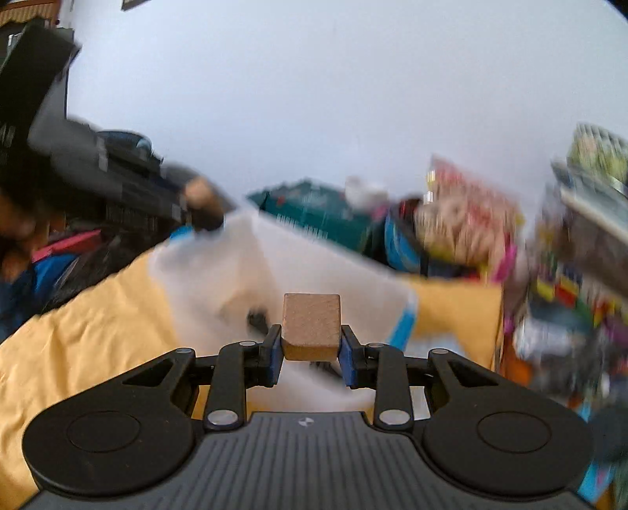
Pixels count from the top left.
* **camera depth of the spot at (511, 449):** 0.039 m
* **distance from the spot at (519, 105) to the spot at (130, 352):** 0.867 m
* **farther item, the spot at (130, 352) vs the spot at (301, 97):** the spot at (301, 97)
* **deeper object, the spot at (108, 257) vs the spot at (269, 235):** the spot at (108, 257)
